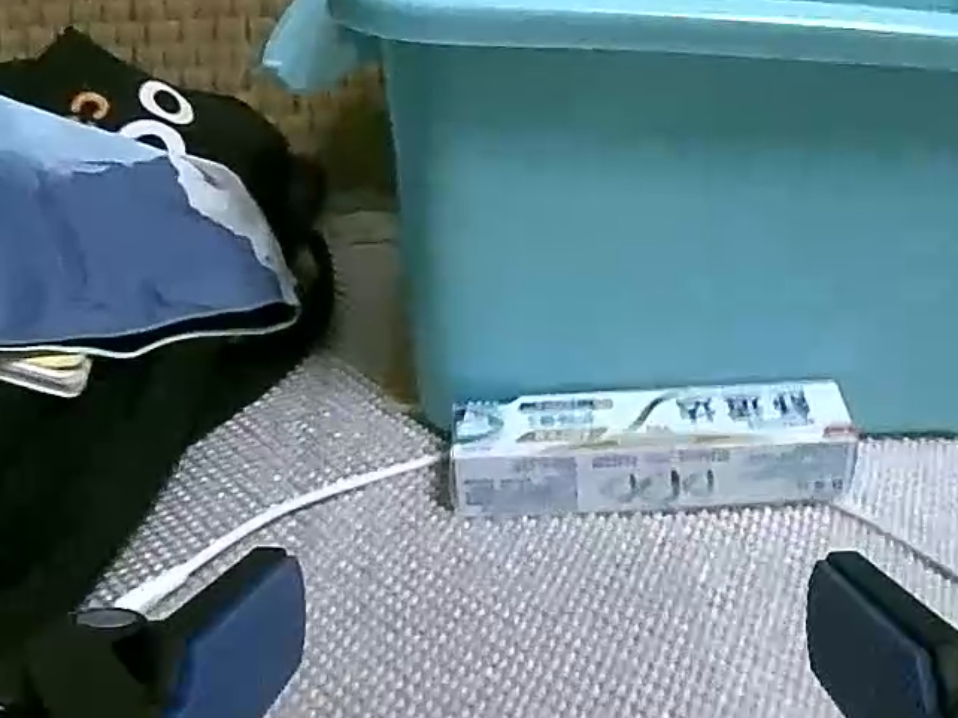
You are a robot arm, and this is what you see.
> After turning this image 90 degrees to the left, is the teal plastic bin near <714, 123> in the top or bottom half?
top
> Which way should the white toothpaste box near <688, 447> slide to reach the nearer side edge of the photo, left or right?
right
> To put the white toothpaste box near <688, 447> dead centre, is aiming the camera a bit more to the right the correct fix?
yes
